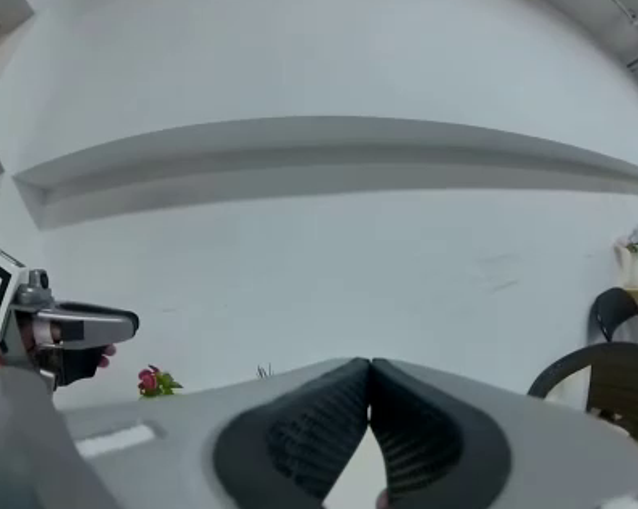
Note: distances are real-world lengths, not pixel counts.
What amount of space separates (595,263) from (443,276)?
3.181 ft

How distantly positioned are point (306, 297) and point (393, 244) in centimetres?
30.2

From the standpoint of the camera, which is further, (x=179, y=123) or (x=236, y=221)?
(x=236, y=221)

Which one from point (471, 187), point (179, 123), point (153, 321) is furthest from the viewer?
point (471, 187)

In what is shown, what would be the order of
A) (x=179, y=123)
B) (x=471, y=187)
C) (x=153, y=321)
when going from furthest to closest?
(x=471, y=187) → (x=153, y=321) → (x=179, y=123)

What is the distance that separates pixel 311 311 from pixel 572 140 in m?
1.268

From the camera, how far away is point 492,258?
0.720 m

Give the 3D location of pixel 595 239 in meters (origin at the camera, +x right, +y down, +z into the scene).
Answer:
(1.400, -0.054, 0.757)

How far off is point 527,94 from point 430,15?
0.528 metres

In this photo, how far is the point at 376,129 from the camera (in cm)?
63.7

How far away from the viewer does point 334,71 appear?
0.590 metres

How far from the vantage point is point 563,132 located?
2.046ft

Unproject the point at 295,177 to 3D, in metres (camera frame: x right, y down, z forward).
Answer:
(-0.075, -0.229, 0.721)

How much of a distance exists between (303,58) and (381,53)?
0.249 metres

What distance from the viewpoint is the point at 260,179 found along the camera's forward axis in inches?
28.20

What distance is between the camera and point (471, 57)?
63.7cm

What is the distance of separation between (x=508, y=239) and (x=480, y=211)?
0.160m

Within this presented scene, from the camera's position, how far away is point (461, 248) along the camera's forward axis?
2.359ft

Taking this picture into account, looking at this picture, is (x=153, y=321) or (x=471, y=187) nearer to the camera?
(x=153, y=321)

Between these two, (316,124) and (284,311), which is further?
(284,311)

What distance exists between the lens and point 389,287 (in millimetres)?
698

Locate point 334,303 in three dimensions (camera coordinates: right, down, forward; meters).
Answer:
(0.041, 0.140, 0.688)

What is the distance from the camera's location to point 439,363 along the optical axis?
676mm
